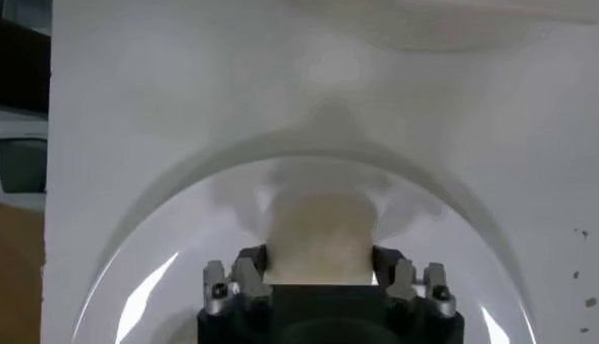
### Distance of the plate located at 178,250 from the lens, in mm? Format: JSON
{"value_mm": 233}

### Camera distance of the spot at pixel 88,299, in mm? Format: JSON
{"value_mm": 222}

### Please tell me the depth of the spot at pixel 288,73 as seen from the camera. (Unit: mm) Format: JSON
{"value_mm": 252}

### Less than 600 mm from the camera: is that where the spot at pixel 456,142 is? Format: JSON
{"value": true}

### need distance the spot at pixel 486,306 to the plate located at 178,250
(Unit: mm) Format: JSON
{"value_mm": 218}

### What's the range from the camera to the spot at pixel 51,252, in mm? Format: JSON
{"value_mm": 251}

